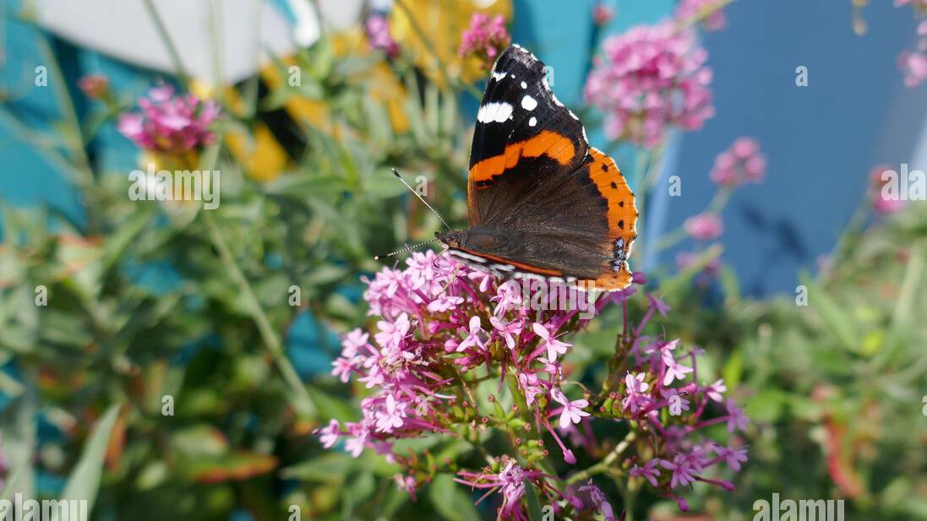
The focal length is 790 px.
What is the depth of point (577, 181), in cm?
13.2
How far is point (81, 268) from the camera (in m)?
0.193
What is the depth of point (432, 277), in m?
0.110
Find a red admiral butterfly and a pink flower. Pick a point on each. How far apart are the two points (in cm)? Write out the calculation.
Red admiral butterfly: at (542, 187), depth ≈ 13.6 cm
Pink flower: at (524, 355), depth ≈ 10.8 cm
Offset across the image ≈ 2.8 cm
Depth offset = 13.6 − 10.8 = 2.8 cm
Straight-line distance = √(offset across the image² + depth offset²) = √(2.8² + 2.8²) = 4.0 cm
